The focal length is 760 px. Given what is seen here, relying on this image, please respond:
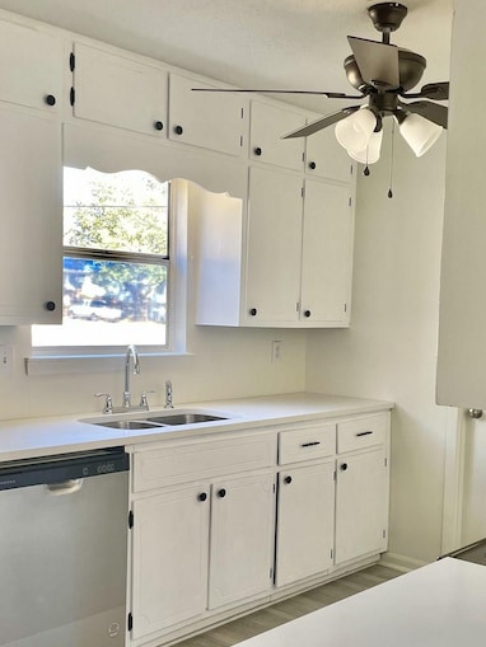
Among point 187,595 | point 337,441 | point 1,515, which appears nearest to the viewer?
point 1,515

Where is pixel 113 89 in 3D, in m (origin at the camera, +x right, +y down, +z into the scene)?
(-0.54, -0.97, 3.28)

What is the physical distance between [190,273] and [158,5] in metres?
1.49

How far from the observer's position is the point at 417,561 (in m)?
4.23

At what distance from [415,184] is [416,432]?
1383mm

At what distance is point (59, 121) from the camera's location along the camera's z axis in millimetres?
3119

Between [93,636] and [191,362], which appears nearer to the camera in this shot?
[93,636]

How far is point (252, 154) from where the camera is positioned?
3883 mm

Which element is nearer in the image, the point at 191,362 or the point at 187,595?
the point at 187,595

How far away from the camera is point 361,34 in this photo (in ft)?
10.0

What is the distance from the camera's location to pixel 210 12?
113 inches

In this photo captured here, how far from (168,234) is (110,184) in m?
0.43

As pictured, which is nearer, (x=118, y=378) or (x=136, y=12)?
(x=136, y=12)

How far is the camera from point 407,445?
4.26m

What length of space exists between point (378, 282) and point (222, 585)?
200 cm

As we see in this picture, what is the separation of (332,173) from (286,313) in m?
0.85

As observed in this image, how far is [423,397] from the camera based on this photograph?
420 cm

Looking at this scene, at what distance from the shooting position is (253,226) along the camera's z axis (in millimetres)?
3917

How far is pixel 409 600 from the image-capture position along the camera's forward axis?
1372 mm

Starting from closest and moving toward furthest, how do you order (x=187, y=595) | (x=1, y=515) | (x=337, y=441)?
(x=1, y=515) → (x=187, y=595) → (x=337, y=441)

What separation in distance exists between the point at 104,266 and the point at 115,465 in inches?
46.2

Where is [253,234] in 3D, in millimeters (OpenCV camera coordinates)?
(57, -448, 3916)

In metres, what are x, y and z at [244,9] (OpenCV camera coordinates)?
(0.01, -1.13, 2.85)
